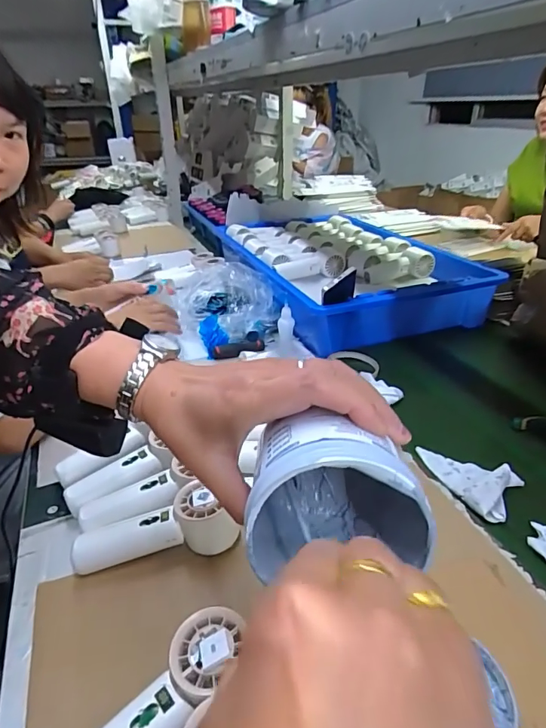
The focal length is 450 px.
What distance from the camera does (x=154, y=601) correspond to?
15.98 inches

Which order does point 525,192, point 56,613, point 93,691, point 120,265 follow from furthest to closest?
point 525,192 > point 120,265 > point 56,613 > point 93,691

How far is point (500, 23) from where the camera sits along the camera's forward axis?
722 millimetres

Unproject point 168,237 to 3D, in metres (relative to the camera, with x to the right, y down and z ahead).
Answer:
(-0.366, -0.446, 1.587)

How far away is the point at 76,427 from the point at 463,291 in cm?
70.3

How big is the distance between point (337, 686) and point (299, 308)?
26.81 inches

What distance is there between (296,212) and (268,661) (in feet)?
4.236

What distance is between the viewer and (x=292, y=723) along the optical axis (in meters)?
0.109

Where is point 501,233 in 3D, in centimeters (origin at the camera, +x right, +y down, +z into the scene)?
(69.6, -39.9, 138.0)

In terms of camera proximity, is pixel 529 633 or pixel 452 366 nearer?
pixel 529 633

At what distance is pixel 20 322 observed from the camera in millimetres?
316

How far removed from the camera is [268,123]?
175.3cm

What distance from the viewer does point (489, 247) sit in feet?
4.633

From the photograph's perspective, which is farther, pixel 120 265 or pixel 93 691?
pixel 120 265

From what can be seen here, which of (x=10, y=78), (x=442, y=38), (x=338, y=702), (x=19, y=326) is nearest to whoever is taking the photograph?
(x=338, y=702)

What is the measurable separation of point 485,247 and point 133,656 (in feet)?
4.732

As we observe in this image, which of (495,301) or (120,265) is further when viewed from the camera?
(120,265)

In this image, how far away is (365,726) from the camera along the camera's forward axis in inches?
4.19

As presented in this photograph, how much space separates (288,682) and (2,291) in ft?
1.069

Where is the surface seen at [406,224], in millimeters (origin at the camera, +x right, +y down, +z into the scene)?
(467, -485, 1578)

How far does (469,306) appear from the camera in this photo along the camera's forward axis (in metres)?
0.861

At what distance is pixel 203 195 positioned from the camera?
172.6 centimetres

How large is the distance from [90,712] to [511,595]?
35.7 cm
